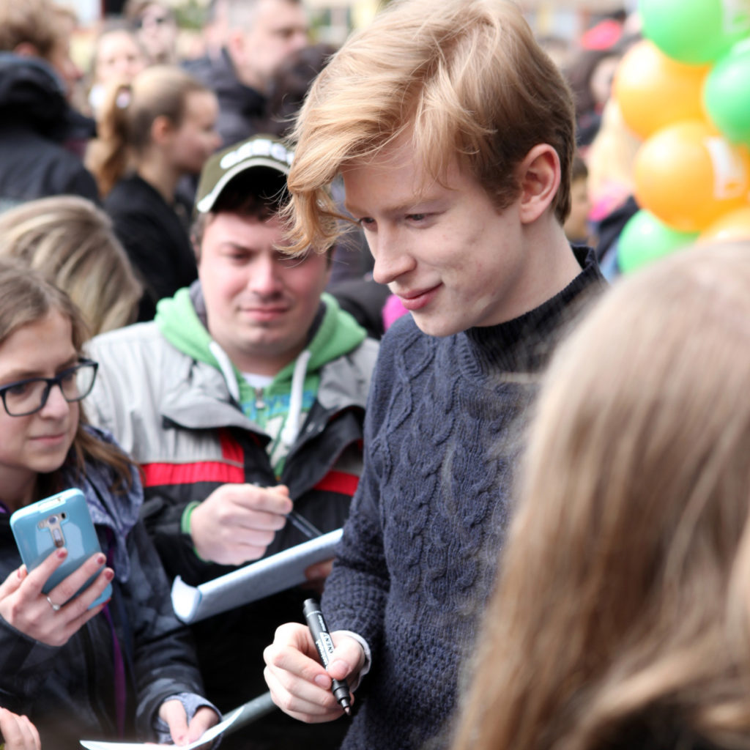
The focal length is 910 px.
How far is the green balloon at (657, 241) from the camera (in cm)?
357.6
